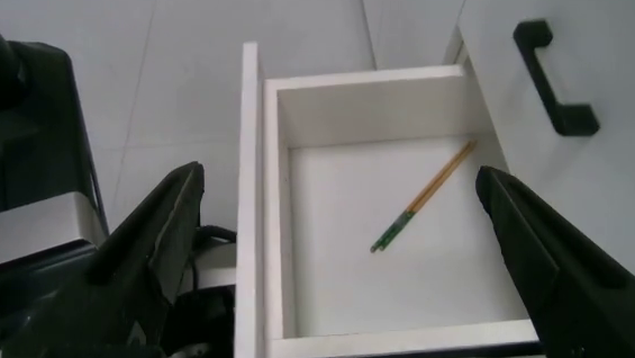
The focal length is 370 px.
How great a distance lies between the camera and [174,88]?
1.17 meters

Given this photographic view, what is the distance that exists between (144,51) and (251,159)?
1102 mm

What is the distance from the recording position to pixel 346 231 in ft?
1.69

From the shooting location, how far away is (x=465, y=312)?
17.96 inches

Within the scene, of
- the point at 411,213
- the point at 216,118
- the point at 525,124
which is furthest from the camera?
the point at 216,118

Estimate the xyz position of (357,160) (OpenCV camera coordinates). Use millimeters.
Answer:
(61, -28, 563)

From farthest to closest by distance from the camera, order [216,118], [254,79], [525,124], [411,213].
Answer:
1. [216,118]
2. [411,213]
3. [254,79]
4. [525,124]

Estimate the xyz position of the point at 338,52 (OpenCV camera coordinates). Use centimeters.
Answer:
(6.6, -39.7, 116.0)

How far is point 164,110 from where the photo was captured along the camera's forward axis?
1.13 m

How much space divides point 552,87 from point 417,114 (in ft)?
0.89

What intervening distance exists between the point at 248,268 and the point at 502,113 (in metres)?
0.26

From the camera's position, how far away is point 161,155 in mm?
1058

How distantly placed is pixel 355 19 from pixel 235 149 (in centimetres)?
59.7

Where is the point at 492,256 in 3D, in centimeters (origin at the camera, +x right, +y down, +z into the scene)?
(23.2, 10.2, 48.7)

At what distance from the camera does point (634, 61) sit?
0.621 feet

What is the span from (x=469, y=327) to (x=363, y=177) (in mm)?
270

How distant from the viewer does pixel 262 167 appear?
408 millimetres

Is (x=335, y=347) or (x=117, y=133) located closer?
(x=335, y=347)

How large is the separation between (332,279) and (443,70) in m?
0.30

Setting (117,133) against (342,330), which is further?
(117,133)

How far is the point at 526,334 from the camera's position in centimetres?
32.2

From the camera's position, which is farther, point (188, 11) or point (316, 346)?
point (188, 11)

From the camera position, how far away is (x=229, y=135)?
106.4 centimetres
